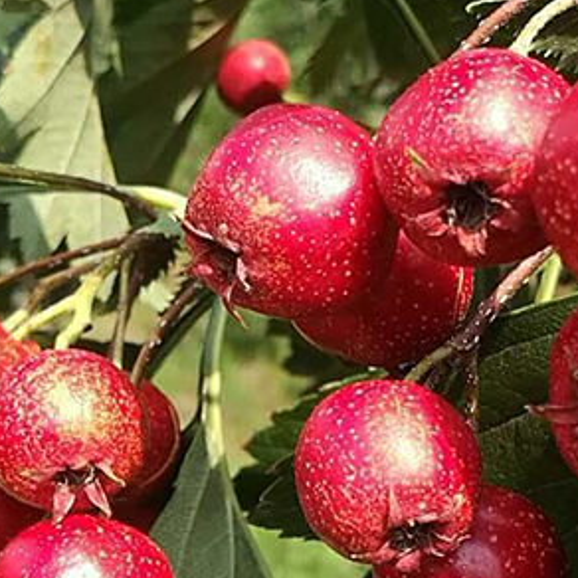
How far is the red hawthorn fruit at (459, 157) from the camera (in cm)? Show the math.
Opposite edges: (474, 49), (472, 269)
Physical span ~ 2.3 cm
Span in pixels = sqrt((474 - 472)**2 + (269 - 49)**2) = 220 px
Focal length ~ 1280 px
Depth = focal length * physical span / span in pixels = 1280 * 2.3 / 220 = 13.4 cm
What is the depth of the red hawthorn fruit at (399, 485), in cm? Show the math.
Opposite edges: (387, 379), (387, 564)
Physical span ~ 2.2 cm
Span in pixels = 564 - 379 = 185 px
Depth = focal length * physical span / span in pixels = 1280 * 2.2 / 185 = 15.2 cm
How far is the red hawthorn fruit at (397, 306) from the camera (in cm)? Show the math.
Opposite edges: (297, 328), (473, 275)
Physical span ~ 2.4 cm
Span in pixels = sqrt((473 - 297)**2 + (328 - 275)**2) = 184 px
Depth = focal length * physical span / span in pixels = 1280 * 2.4 / 184 = 16.7 cm
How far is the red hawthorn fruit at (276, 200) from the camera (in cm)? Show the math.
Opposite edges: (288, 103), (288, 321)
Physical span ~ 2.6 cm
Span in pixels = 321 - 103 = 218 px
Depth = focal length * physical span / span in pixels = 1280 * 2.6 / 218 = 15.3 cm
